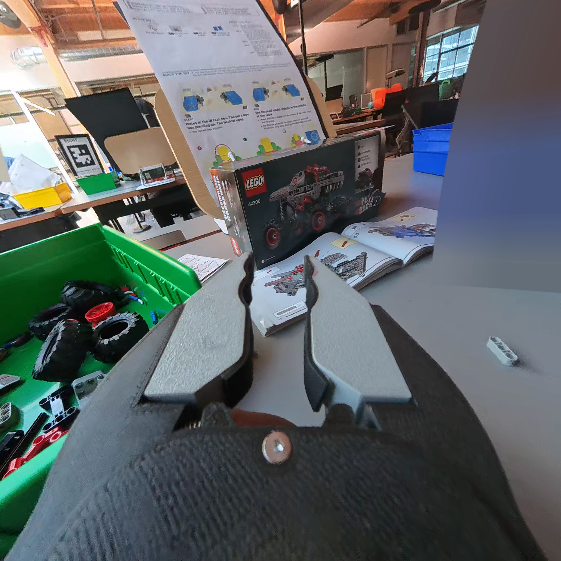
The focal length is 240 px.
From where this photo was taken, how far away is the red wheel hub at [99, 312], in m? Somewhere near 0.298 meters.
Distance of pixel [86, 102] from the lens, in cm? It's 115.7 centimeters away.
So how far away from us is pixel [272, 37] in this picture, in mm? The camera is 496 millimeters from pixel [272, 37].
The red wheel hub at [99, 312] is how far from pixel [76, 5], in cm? About 707.7 centimeters, straight-line.
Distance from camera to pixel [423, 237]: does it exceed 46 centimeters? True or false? false
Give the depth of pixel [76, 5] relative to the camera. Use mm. It's roughly 4219 millimeters from the lens.
